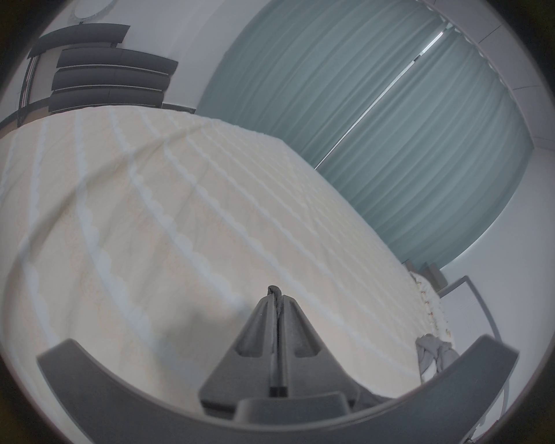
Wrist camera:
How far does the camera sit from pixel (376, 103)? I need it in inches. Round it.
33 inches
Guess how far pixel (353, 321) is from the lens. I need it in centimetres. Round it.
21 centimetres
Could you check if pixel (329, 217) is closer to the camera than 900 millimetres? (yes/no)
yes
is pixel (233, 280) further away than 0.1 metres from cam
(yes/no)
yes
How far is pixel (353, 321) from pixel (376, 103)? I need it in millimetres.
1418 millimetres
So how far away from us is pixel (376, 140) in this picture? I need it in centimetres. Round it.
96 centimetres
